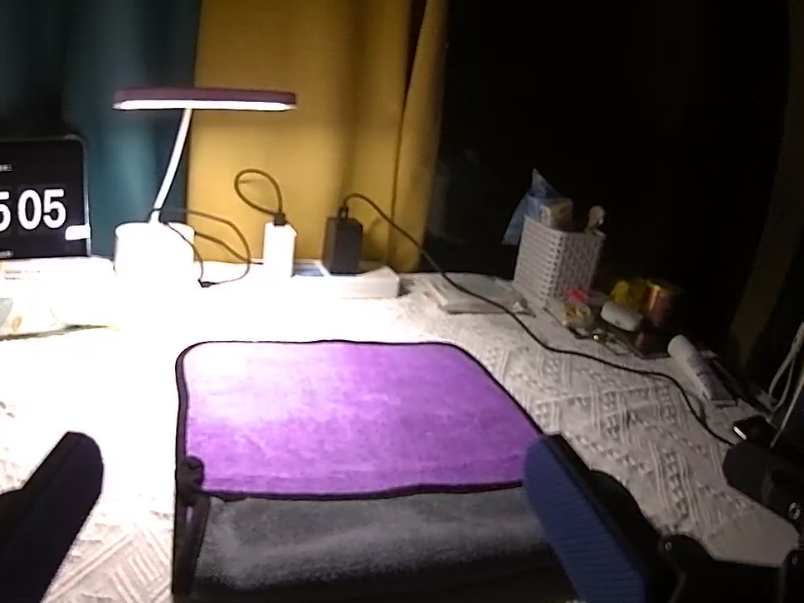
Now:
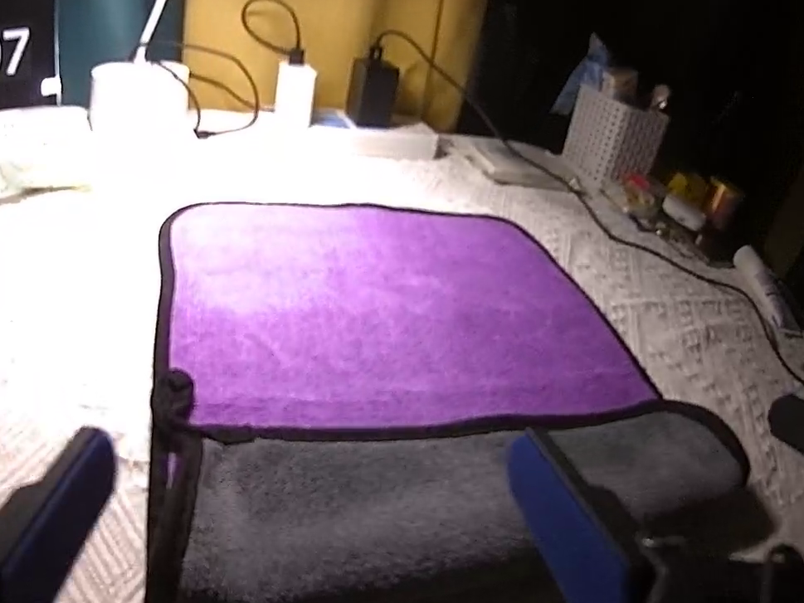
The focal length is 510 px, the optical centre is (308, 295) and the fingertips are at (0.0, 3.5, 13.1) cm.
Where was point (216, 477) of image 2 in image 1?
[219, 520]
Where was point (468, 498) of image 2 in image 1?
[391, 532]
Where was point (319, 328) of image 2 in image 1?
[293, 431]
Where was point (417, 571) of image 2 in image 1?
[350, 571]
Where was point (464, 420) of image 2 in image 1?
[397, 488]
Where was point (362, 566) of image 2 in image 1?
[313, 566]
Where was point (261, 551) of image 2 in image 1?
[248, 559]
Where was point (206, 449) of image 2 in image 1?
[212, 503]
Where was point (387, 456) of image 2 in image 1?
[338, 509]
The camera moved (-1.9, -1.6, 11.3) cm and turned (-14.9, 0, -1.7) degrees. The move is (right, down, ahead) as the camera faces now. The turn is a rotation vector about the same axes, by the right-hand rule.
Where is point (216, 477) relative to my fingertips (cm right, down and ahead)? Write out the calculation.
Match in image 1: (219, 520)
Lens distortion: too large to triangulate
Depth by eye ≈ 18.8 cm
Right of the camera ≈ -3.6 cm
Down from the camera ≈ 7.2 cm
Offset = (right, down, depth) − fingertips = (-3.6, 7.2, 18.8) − (0.0, 3.5, 13.1) = (-3.6, 3.7, 5.7) cm
Between the fingers? no
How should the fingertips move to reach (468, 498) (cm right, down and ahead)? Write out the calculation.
Match in image 1: (391, 532)
Lens distortion: too large to triangulate
Depth by eye ≈ 18.5 cm
Right of the camera ≈ 6.4 cm
Down from the camera ≈ 8.2 cm
Offset = (right, down, depth) − fingertips = (6.4, 8.2, 18.5) − (0.0, 3.5, 13.1) = (6.4, 4.7, 5.4) cm
Between the fingers? no
